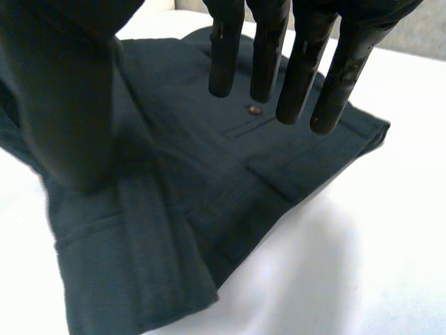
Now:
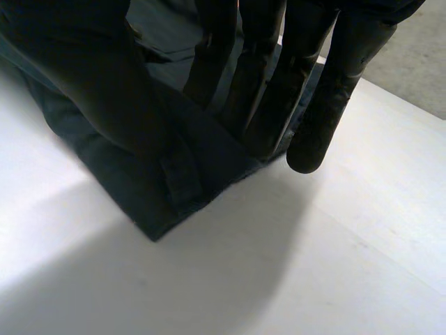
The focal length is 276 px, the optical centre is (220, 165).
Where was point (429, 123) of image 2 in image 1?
out of view
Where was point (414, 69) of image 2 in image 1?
out of view
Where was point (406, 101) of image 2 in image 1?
out of view
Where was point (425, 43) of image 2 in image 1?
out of view
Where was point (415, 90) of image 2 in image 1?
out of view
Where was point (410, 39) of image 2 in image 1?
out of view
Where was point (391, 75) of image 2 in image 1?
out of view
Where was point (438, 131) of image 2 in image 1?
out of view
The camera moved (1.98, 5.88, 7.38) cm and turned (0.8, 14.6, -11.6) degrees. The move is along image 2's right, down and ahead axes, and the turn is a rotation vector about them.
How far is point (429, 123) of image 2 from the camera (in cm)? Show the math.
Match in image 1: out of view, so can't triangulate
Estimated depth ~ 47.9 cm
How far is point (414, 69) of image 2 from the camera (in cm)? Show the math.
Match in image 1: out of view, so can't triangulate
Estimated depth ~ 54.1 cm
